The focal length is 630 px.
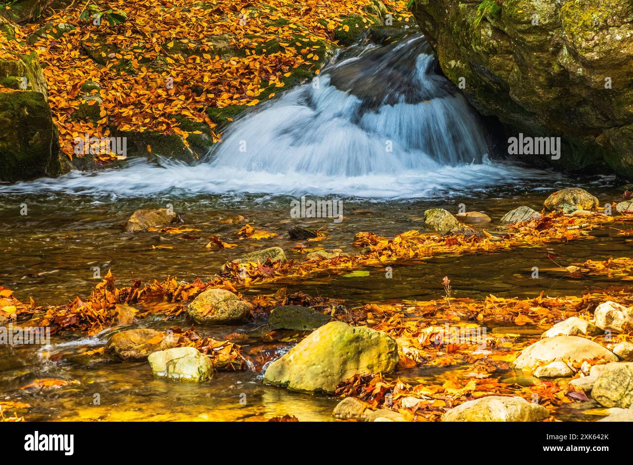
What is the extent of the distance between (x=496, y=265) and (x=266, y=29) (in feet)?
37.1

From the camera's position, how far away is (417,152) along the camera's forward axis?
1201 centimetres

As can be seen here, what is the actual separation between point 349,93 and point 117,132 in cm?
472

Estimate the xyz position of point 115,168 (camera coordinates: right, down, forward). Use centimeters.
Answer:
(-371, -118, 1159)

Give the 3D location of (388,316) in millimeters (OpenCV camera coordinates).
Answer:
(495, 575, 4301)

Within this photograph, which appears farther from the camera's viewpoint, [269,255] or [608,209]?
[608,209]

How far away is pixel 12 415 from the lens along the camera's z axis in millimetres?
3016

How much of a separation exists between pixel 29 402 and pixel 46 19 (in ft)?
45.8

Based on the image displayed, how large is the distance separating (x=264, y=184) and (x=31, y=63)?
4.80 metres

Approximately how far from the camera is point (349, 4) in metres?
17.2

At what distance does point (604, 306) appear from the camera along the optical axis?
3834 mm

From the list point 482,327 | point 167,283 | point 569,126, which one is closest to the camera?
point 482,327

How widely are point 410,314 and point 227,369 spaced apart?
1.40 metres

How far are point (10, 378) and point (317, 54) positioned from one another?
12.4 m

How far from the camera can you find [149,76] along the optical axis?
1341 cm

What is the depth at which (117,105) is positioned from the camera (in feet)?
41.3

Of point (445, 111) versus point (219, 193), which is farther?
point (445, 111)

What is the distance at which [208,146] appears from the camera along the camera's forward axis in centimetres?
1232

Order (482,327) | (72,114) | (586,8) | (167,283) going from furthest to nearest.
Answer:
(72,114), (586,8), (167,283), (482,327)

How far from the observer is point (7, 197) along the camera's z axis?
948 cm

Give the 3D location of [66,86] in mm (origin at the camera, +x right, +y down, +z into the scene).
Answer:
(-5051, -2962, 12719)

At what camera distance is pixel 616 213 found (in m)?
7.84

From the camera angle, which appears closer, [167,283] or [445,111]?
[167,283]
